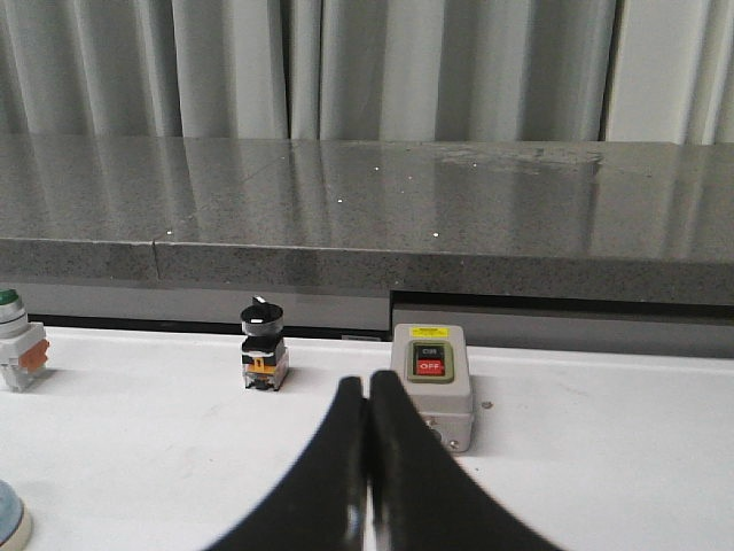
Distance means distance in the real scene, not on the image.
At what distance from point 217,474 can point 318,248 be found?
0.212 meters

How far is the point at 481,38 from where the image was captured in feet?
3.497

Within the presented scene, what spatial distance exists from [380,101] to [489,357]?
0.726 m

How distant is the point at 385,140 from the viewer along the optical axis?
1.122m

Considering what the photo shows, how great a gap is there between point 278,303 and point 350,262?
3.67 inches

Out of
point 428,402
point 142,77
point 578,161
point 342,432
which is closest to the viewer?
point 342,432

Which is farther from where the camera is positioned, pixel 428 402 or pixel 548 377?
pixel 548 377

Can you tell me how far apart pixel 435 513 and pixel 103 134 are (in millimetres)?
1257

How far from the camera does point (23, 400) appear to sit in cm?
46.1

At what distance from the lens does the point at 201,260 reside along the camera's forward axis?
0.528m

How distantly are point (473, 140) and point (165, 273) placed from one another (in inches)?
30.05

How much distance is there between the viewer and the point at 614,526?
13.38 inches

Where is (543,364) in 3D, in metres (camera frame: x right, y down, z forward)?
(0.161, 0.091, 0.507)

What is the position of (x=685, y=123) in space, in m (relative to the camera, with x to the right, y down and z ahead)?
(0.576, -0.248, 1.020)

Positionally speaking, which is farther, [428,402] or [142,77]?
[142,77]

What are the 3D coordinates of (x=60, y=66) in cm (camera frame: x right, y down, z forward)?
(-61.6, -39.8, 115.8)

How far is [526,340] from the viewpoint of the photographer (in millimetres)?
536

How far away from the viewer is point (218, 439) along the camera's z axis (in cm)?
41.5

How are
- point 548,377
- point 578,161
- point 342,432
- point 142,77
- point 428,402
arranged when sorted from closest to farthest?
point 342,432 → point 428,402 → point 548,377 → point 578,161 → point 142,77

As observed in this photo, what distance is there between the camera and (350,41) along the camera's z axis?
1.053 meters

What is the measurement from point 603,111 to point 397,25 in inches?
16.48

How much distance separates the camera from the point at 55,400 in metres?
0.461

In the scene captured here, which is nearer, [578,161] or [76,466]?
[76,466]
